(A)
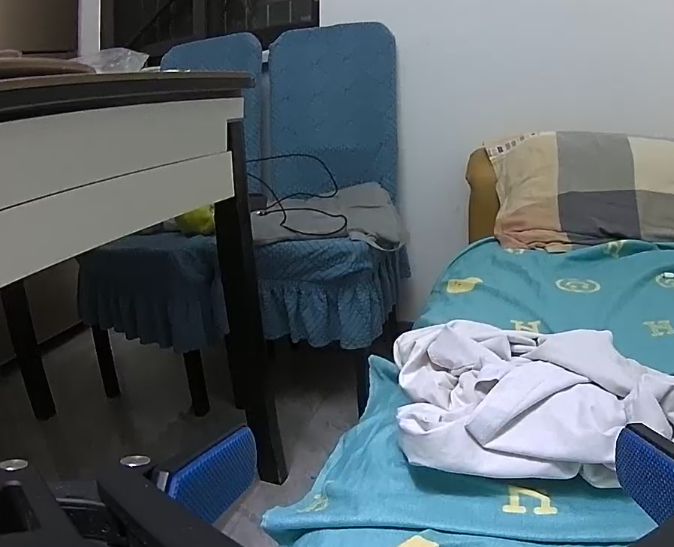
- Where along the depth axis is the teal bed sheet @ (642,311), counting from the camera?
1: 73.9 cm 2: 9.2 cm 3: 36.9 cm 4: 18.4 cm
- 1
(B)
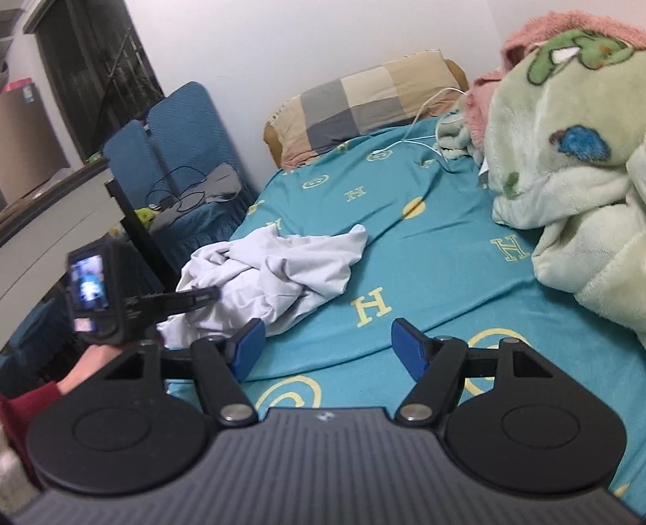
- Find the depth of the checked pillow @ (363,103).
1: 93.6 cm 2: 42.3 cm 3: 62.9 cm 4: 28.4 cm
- 1
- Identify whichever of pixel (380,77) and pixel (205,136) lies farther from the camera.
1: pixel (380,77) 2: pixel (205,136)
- 2
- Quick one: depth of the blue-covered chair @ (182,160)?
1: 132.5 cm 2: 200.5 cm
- 1
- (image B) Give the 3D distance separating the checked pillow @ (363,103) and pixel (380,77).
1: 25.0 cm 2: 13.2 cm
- 2
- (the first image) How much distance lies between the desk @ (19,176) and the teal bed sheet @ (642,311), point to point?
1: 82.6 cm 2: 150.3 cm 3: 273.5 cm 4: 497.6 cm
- 1
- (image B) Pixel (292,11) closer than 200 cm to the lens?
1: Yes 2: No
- 1
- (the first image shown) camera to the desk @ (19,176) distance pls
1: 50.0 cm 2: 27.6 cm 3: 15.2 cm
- 1
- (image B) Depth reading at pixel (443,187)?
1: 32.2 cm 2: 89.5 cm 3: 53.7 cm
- 3
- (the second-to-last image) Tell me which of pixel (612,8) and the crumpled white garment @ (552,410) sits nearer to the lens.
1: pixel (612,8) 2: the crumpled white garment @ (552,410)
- 2
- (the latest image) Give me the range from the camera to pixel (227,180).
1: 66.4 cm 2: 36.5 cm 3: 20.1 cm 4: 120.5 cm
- 4
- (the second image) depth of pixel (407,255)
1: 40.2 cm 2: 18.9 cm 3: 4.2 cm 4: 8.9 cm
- 1
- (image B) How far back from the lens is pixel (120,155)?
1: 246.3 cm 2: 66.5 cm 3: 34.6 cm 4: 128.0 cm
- 4
